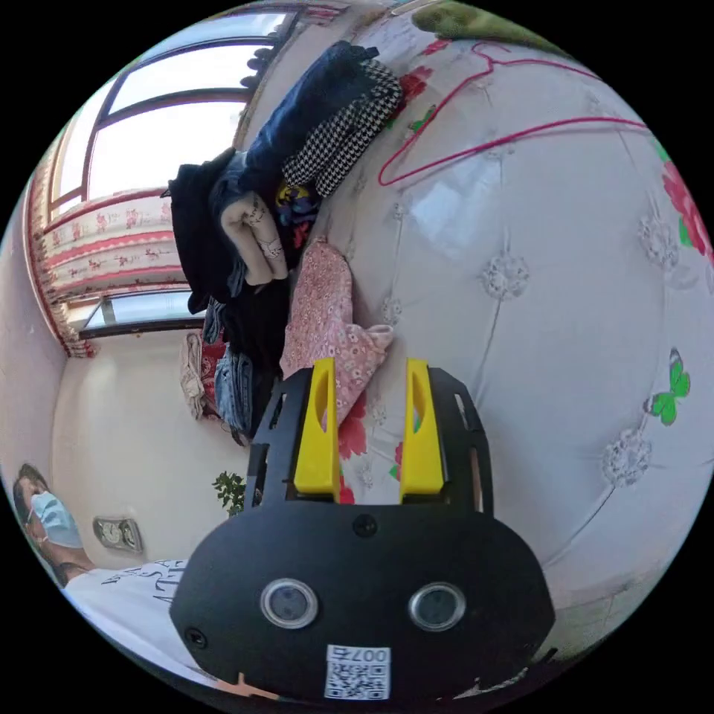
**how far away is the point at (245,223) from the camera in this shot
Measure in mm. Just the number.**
344

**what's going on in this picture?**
a black gripper with yellow fingers is over a pale, flower-patterned padded surface with a pile of clothes and a pink hanger on it, while a person in a face mask is off to the side near a window.

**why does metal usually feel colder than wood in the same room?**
metal conducts heat away from your skin faster than wood does.

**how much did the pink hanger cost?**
can't tell from the photo

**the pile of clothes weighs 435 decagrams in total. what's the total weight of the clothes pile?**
the pile weighs 435 decagrams.

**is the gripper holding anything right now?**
it doesn't look like it has a grip on anything, since its yellow fingers are open.

